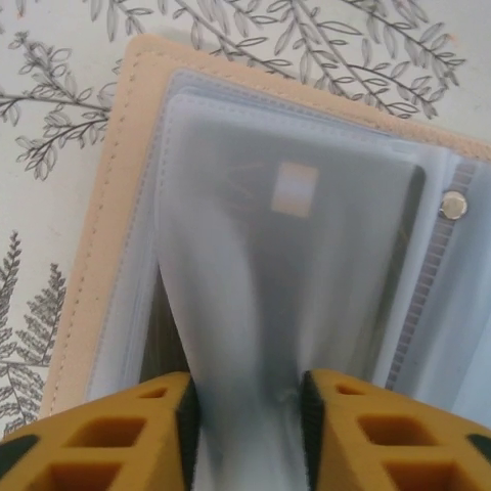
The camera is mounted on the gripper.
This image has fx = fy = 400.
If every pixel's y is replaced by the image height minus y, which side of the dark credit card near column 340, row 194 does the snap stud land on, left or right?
Right

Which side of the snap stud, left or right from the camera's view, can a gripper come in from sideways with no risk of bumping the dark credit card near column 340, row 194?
Right

